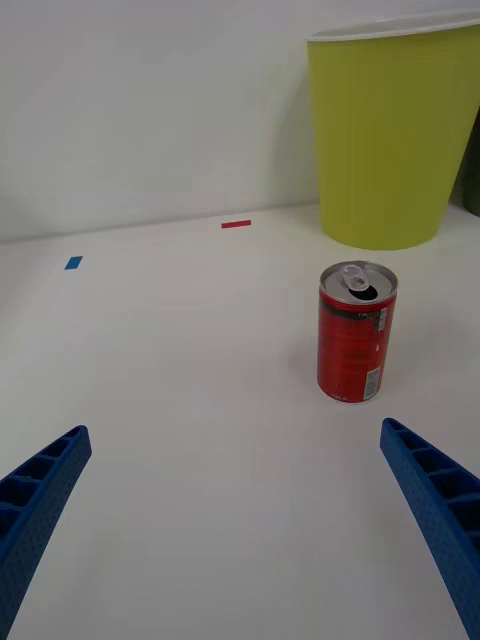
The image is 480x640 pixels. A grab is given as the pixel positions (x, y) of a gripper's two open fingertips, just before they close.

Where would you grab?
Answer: [[304, 310], [409, 318]]

